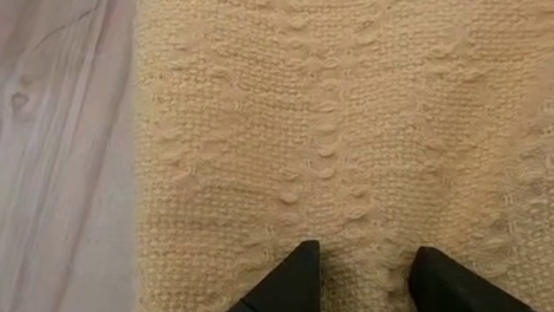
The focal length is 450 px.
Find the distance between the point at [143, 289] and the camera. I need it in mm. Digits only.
107
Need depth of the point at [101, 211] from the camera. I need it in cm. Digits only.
11.3
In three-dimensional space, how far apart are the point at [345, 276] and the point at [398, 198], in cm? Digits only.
2.3
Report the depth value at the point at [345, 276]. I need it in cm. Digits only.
10.4
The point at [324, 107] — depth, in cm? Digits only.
11.9
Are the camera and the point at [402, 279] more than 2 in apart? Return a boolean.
True
